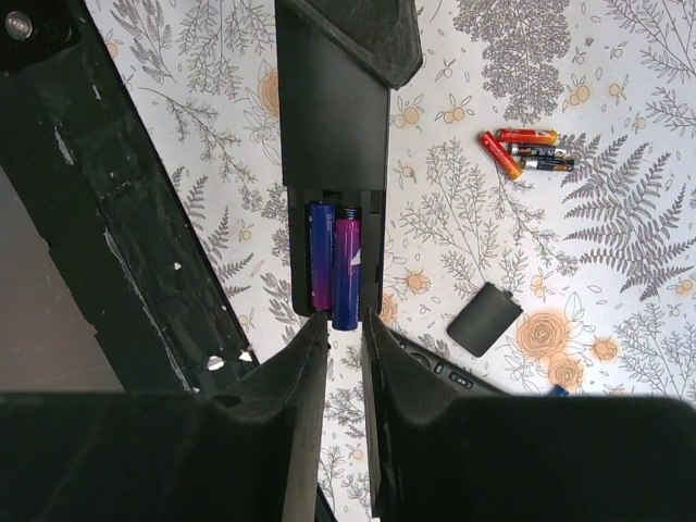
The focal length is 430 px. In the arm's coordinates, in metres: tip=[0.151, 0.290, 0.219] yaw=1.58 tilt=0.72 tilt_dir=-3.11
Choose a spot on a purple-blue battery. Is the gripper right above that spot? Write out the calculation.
Purple-blue battery: at (346, 269)
Spot straight below the gripper: (345, 309)
Offset right in the image ≈ 0.000 m
Offset up in the image ≈ 0.016 m
Image right, in the arm's axes = (cos(yaw), sin(yaw)) = (cos(1.58), sin(1.58)) = (-0.009, 1.000)
Image up, in the arm's axes = (-sin(yaw), cos(yaw)) = (-1.000, -0.009)
Move = offset right × image right + offset up × image up = 0.000 × (-0.009, 1.000) + 0.016 × (-1.000, -0.009) = (-0.016, 0.000) m
Target = tip + move = (0.151, 0.290) + (-0.016, 0.000) = (0.135, 0.290) m
Distance to move = √((-0.016)² + 0.000²) = 0.016 m
Lined up (within 0.02 m)? 0.016 < 0.02, so yes
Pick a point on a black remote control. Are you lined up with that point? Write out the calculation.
Black remote control: at (458, 377)
Spot straight below the gripper: (345, 309)
Offset right in the image ≈ 0.088 m
Offset up in the image ≈ -0.105 m
Image right, in the arm's axes = (cos(yaw), sin(yaw)) = (cos(1.58), sin(1.58)) = (-0.009, 1.000)
Image up, in the arm's axes = (-sin(yaw), cos(yaw)) = (-1.000, -0.009)
Move = offset right × image right + offset up × image up = 0.088 × (-0.009, 1.000) + (-0.105) × (-1.000, -0.009) = (0.104, 0.089) m
Target = tip + move = (0.151, 0.290) + (0.104, 0.089) = (0.255, 0.379) m
Distance to move = √(0.104² + 0.089²) = 0.137 m
Lined up (within 0.02 m)? 0.137 ≥ 0.02, so no
